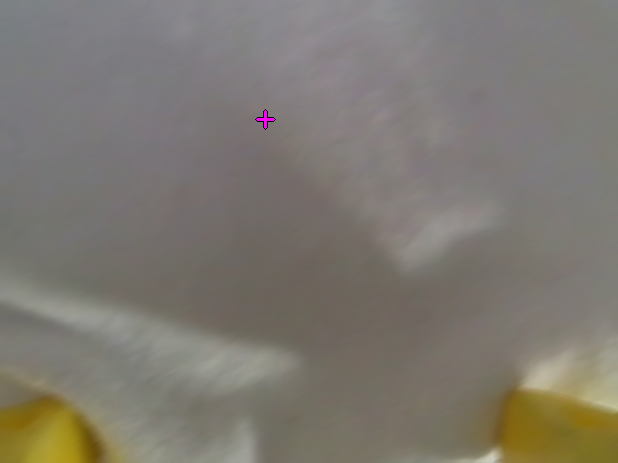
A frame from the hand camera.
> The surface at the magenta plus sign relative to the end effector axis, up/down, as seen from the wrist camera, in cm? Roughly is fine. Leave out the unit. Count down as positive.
-4
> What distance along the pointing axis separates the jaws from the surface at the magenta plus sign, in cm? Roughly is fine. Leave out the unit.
2
